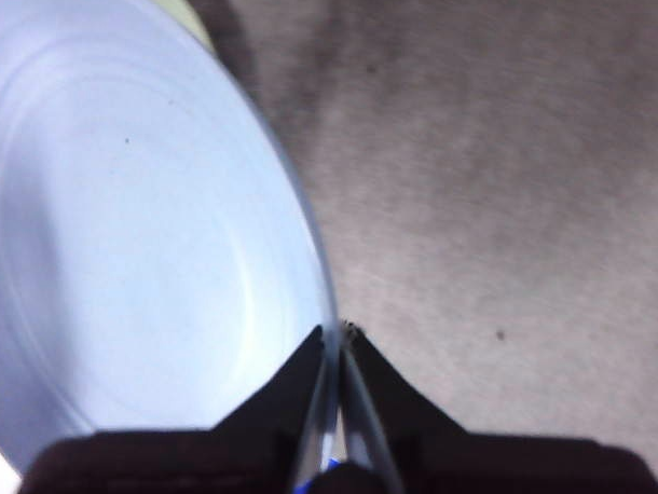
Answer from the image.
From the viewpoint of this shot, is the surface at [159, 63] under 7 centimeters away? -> nope
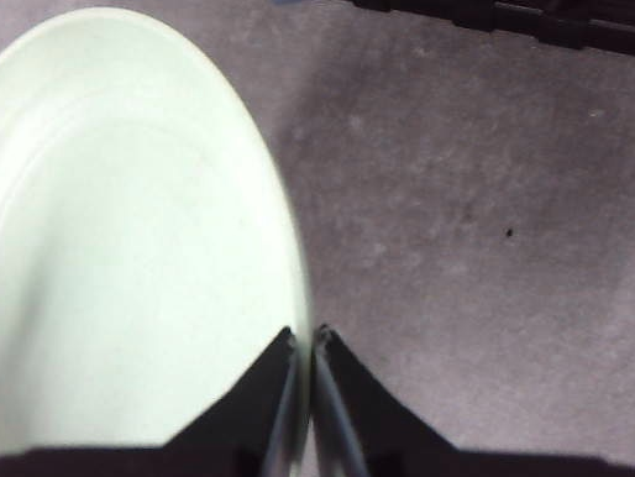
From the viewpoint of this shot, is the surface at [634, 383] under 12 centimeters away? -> nope
